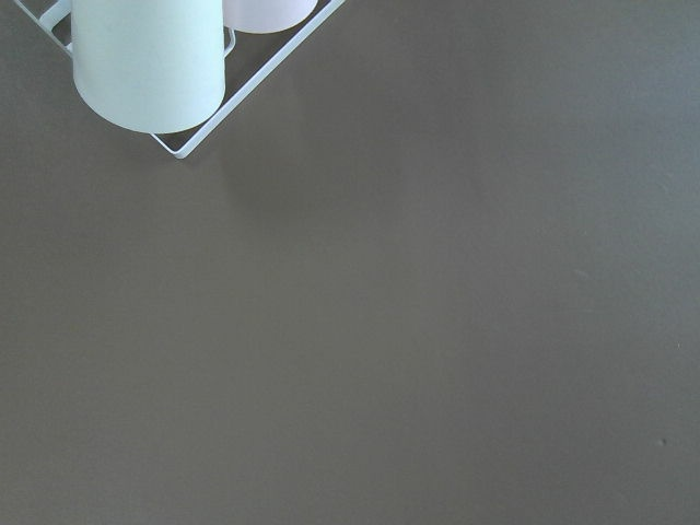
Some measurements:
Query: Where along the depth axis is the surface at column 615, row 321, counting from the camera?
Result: About 14.5 inches.
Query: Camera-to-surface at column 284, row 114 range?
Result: About 14.2 inches.
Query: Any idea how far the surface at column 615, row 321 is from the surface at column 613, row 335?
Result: About 0.4 inches.
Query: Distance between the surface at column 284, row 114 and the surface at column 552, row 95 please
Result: About 7.8 inches.
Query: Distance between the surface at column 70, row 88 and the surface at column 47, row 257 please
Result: About 4.6 inches.
